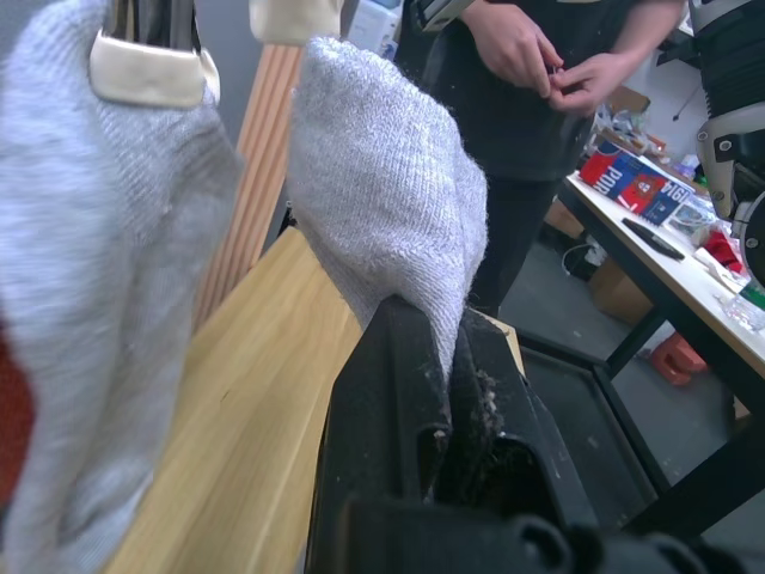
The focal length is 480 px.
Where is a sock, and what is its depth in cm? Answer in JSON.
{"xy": [386, 190], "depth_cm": 8.4}
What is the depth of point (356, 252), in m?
0.09
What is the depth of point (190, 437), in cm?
28.9
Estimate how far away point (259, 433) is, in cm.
31.0
